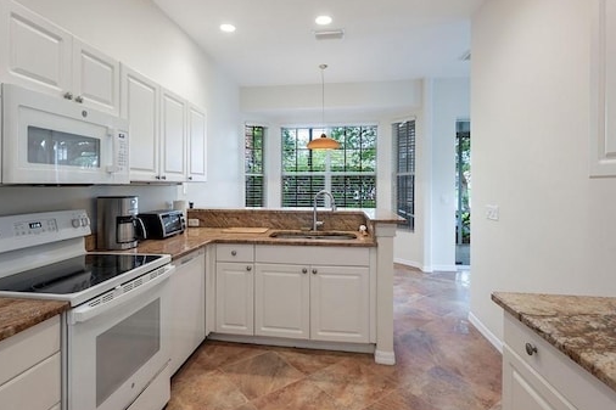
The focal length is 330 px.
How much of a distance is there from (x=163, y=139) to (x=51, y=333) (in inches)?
63.4

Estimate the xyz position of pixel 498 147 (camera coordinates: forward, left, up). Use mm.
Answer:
(2810, -1542, 476)

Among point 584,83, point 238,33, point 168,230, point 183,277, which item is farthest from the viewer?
point 238,33

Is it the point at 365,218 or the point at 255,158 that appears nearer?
the point at 365,218

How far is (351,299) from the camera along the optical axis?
260cm

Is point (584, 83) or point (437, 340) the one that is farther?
point (437, 340)

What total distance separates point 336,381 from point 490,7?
10.6 feet

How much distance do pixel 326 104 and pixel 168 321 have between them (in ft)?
13.8

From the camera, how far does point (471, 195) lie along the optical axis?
331 cm

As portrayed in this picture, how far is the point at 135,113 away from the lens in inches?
82.9

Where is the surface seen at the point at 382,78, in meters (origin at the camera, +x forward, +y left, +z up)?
(5.07, -1.12, 1.94)

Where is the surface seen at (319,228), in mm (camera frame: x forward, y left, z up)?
(3154, -95, -208)

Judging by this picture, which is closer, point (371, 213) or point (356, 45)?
point (371, 213)

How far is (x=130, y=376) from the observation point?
1613 mm

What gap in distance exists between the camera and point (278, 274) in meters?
2.65

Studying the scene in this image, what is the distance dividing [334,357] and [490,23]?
120 inches

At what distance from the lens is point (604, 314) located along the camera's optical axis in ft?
4.00

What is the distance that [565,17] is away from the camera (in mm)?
2013

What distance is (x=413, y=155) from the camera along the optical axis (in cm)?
546

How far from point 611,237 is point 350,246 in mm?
1424

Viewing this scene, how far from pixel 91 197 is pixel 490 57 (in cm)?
332

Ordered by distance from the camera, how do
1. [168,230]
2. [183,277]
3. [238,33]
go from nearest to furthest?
[183,277], [168,230], [238,33]

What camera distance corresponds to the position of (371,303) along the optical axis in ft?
8.47
